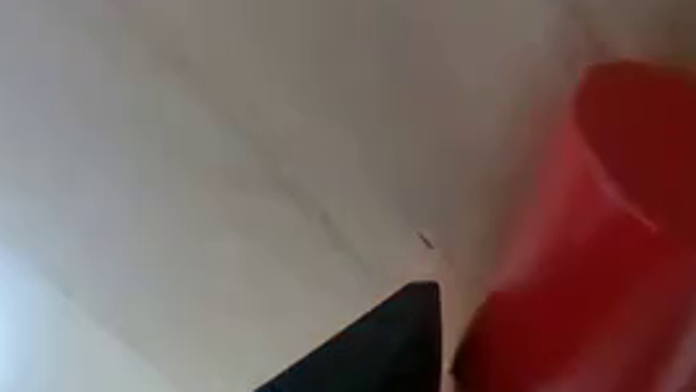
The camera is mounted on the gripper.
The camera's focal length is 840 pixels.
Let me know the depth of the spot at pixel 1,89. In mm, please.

Looks like 117 millimeters.

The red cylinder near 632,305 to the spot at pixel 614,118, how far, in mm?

That's roughly 18 millimeters.

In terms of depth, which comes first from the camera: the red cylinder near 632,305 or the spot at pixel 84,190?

The nearer one is the red cylinder near 632,305.

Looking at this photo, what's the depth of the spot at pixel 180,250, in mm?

The camera is 129 millimeters from the spot at pixel 180,250.

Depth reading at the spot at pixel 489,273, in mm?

Close to 118 millimeters.

